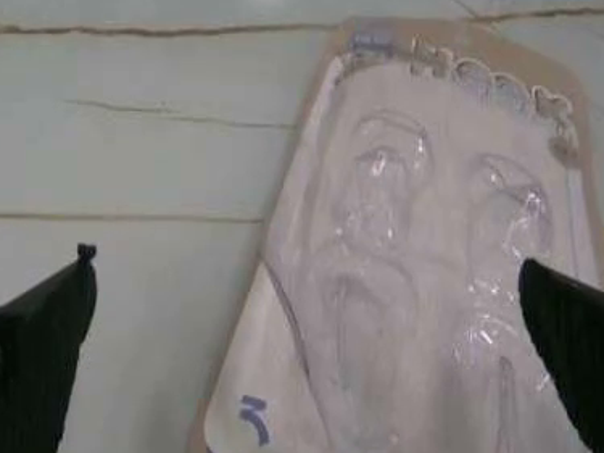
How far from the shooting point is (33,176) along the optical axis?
0.612 feet

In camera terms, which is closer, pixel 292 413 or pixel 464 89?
pixel 292 413

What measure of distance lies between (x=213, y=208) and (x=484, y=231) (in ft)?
0.311

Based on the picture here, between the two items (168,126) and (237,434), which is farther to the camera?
(168,126)

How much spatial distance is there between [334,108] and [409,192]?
0.045 m

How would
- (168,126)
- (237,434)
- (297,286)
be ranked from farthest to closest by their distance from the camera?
(168,126), (297,286), (237,434)

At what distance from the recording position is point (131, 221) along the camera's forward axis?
178 mm

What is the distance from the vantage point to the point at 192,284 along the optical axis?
165mm

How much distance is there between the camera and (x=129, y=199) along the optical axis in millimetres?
184

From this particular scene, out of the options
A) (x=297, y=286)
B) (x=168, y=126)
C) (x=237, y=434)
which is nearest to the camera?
(x=237, y=434)

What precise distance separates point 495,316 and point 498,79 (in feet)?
0.342

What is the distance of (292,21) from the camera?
0.259 metres

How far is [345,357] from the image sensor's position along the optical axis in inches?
6.01

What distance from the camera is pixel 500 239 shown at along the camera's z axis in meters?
0.186

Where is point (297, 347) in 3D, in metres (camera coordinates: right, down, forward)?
(-0.002, 0.026, 0.152)

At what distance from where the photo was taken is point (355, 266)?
0.173 meters

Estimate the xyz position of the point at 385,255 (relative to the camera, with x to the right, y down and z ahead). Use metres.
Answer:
(0.027, 0.007, 0.177)

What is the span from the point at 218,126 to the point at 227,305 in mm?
70

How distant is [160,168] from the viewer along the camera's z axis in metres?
0.194

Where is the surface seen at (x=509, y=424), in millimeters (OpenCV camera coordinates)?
(57, 41, 146)

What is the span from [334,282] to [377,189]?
0.040m

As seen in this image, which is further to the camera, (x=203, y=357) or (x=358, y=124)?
(x=358, y=124)

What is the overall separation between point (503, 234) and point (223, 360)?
104mm
